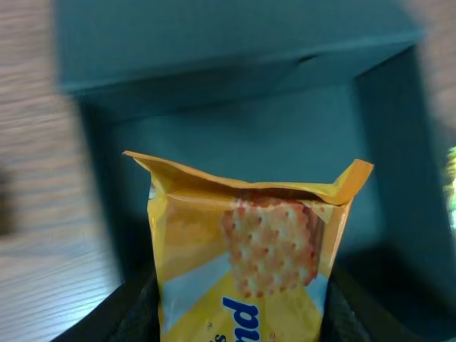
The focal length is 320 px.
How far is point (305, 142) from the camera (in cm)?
25.1
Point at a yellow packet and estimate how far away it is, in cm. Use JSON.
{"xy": [247, 235], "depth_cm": 7.9}
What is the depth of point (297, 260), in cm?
7.9
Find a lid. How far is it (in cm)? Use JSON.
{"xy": [135, 35], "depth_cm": 15.6}
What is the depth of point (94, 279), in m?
0.218
